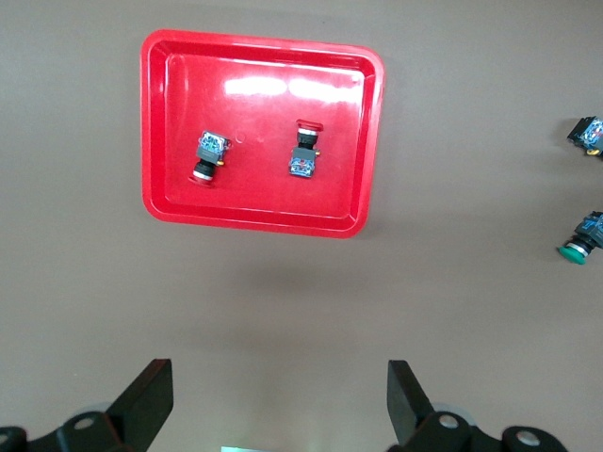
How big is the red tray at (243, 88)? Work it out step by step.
Physical size: about 33.1 cm
Edge pixels: (142, 123), (375, 144)
Size in the image = sqrt((375 - 142)^2 + (144 - 123)^2) = 234 px
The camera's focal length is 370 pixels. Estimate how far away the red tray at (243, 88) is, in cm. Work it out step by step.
Depth = focal length * physical size / size in the image = 370 * 33.1 / 234 = 52.3 cm
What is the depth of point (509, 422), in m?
0.64
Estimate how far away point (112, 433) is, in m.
0.10
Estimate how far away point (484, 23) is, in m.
0.49
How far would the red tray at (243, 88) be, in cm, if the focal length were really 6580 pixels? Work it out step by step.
Depth = focal length * physical size / size in the image = 6580 * 33.1 / 234 = 930.8 cm
